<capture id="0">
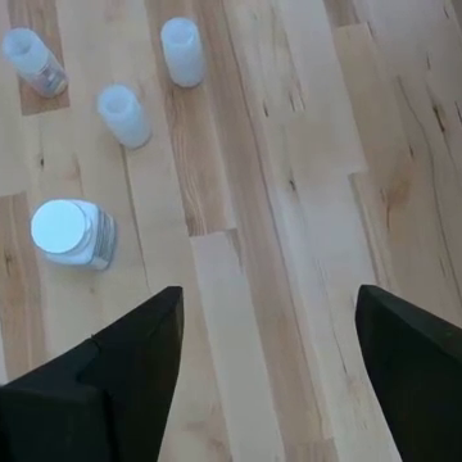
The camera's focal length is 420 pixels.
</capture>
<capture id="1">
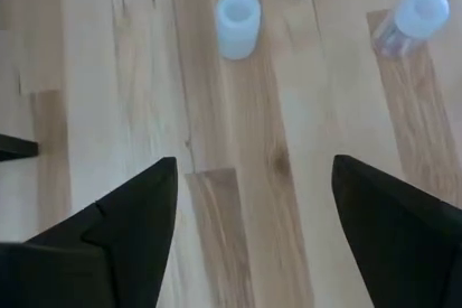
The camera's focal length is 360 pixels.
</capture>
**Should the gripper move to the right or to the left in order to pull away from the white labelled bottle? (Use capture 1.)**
left

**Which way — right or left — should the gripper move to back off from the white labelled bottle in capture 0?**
right

